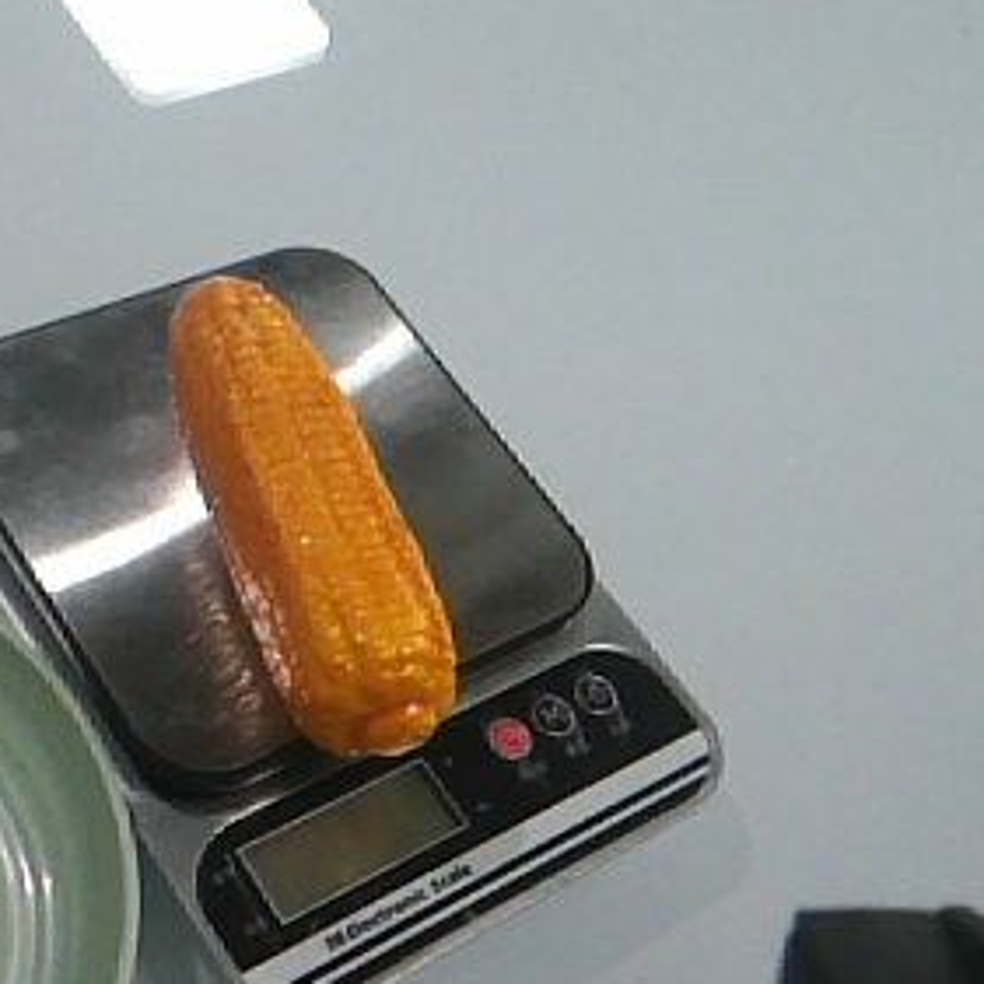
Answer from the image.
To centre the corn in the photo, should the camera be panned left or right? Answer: left
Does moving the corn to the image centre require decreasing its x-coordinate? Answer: no
